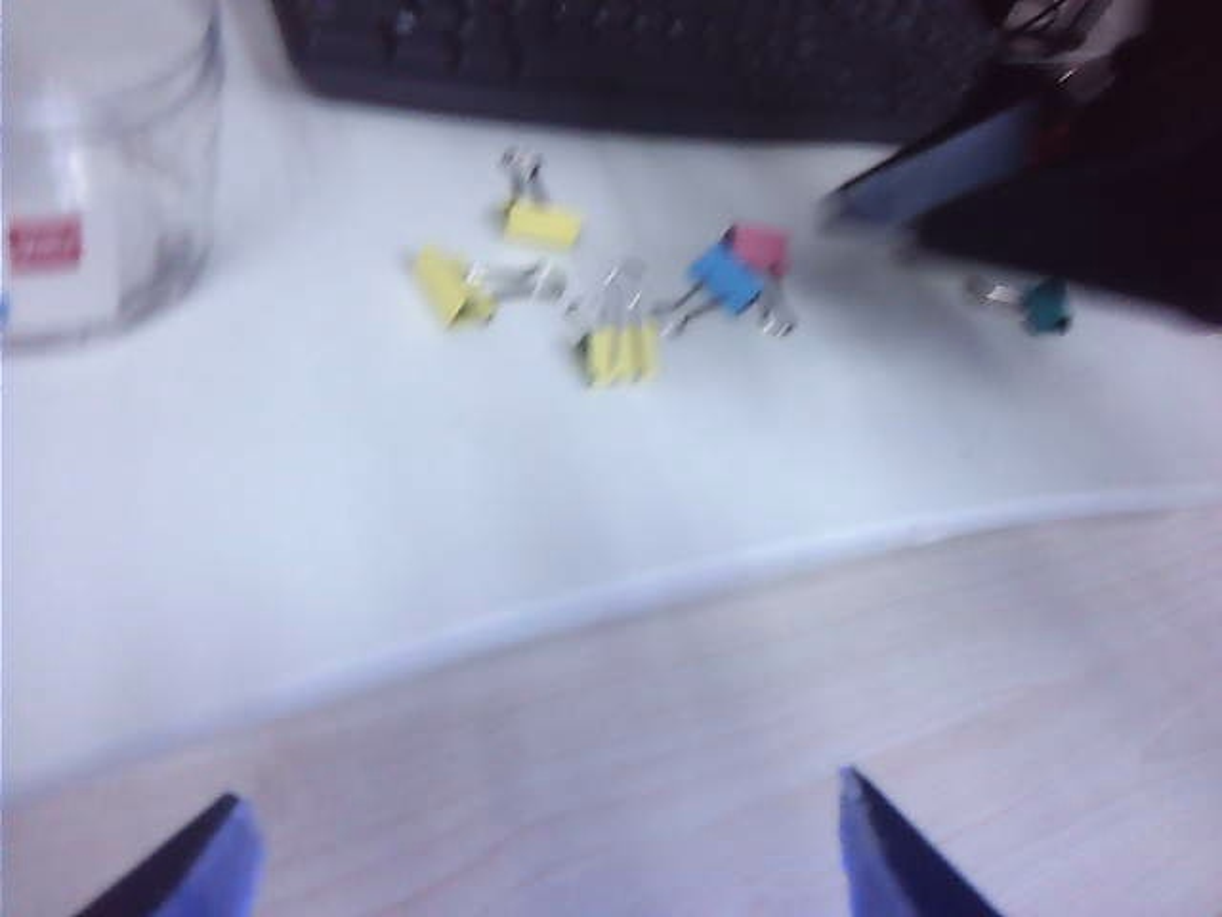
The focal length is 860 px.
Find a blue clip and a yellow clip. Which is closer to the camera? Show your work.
Blue clip: pixel (718, 272), depth ≈ 32.2 cm
Yellow clip: pixel (455, 300), depth ≈ 26.3 cm
Depths: 26.3 < 32.2
Closer to the camera: yellow clip
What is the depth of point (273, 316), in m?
0.24
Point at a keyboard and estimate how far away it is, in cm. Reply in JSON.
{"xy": [707, 67], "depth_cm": 38.3}
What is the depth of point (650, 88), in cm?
36.1
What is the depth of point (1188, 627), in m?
0.41
